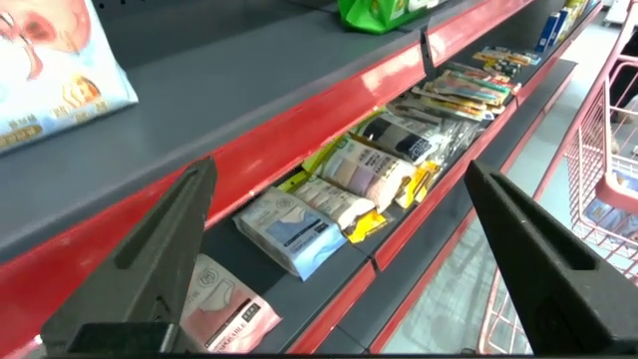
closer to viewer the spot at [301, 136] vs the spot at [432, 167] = The spot at [301, 136].
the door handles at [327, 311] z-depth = Not in this picture.
